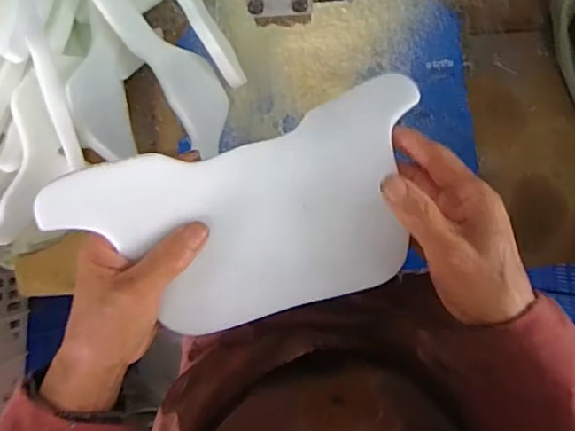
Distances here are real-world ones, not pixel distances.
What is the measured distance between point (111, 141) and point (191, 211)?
163 millimetres

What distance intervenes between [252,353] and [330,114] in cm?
29.7

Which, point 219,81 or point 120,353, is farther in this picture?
point 219,81

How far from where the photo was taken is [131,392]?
3.520 ft

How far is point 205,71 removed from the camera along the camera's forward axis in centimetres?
50.9

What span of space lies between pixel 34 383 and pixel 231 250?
0.155 m

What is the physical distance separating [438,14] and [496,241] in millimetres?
302

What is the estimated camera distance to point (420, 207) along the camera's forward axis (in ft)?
1.076

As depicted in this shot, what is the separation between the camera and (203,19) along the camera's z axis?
495 millimetres

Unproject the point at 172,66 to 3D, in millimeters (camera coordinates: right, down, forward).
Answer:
(-109, -140, 492)

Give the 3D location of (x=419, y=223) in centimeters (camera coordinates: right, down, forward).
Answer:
(8.5, 0.5, 32.9)

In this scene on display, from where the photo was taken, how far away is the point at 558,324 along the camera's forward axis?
32.6cm

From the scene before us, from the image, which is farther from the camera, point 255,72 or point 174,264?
point 255,72

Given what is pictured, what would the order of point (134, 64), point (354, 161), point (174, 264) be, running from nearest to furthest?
point (174, 264), point (354, 161), point (134, 64)

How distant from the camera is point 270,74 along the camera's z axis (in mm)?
534

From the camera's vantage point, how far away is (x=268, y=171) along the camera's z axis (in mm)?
356

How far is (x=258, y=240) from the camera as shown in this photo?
1.174 ft

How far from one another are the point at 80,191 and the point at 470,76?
39.2cm

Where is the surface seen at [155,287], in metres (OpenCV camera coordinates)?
(-0.082, 0.045, 0.327)

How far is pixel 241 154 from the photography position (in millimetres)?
349

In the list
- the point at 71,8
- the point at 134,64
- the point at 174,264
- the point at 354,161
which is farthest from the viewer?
the point at 134,64

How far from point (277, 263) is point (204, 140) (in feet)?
0.649

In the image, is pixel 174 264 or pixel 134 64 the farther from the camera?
pixel 134 64
